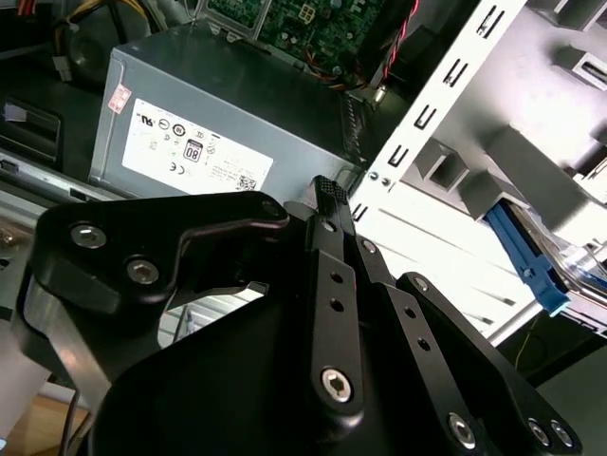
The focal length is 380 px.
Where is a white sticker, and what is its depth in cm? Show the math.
Position in the image: (169, 149)
Edge pixels: (129, 131), (259, 189)
Size in pixels = sqrt((259 - 129)^2 + (189 - 131)^2) = 142 px
Real size ≈ 7.7 cm
Distance = focal length * real size / size in pixels = 380 * 7.7 / 142 = 20.6 cm
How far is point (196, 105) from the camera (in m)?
0.19
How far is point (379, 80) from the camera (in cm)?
17.8
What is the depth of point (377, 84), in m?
0.18
